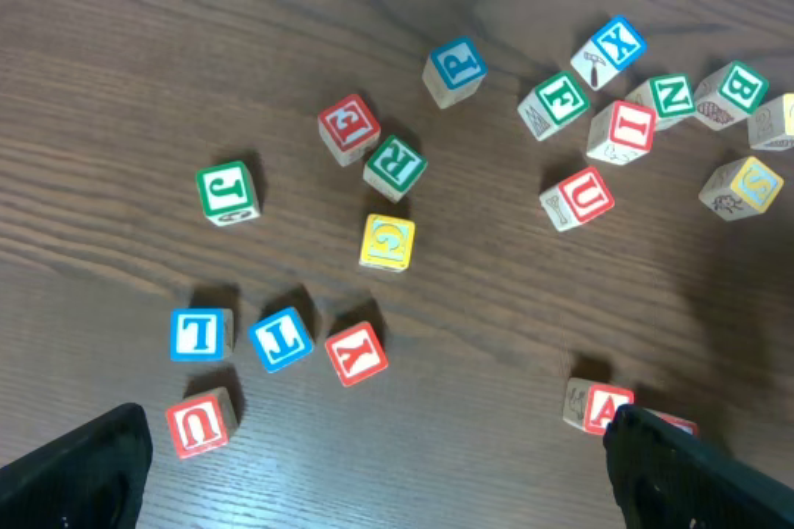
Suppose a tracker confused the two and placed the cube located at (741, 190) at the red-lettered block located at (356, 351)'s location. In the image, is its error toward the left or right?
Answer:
left
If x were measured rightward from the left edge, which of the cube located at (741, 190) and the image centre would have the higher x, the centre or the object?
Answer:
the object
